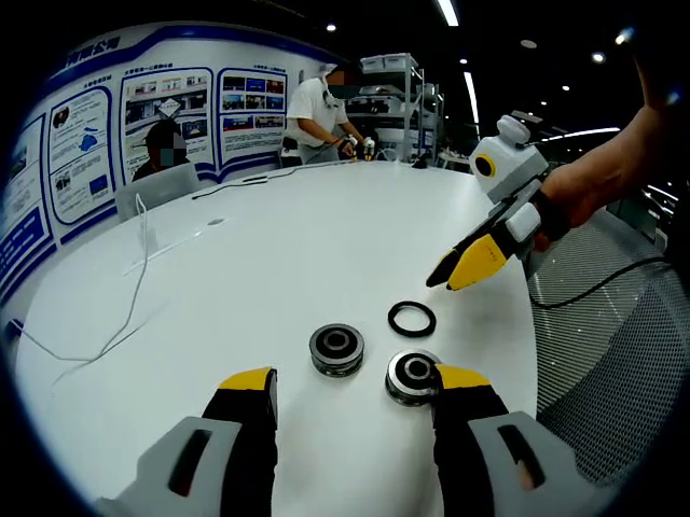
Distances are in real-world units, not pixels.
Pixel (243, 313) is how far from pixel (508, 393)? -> Roughly 25.6 centimetres.
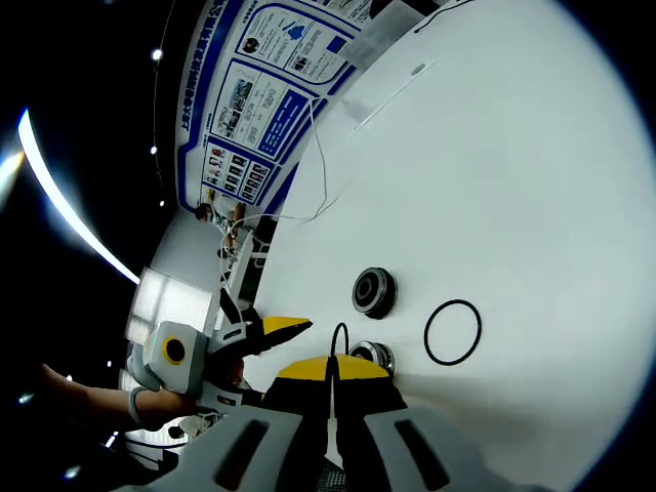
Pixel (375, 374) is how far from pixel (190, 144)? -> Roughly 349.9 centimetres.
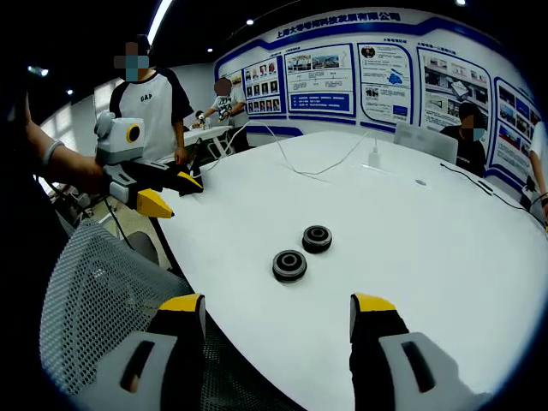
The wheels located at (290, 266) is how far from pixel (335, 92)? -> Roughly 247.3 centimetres.
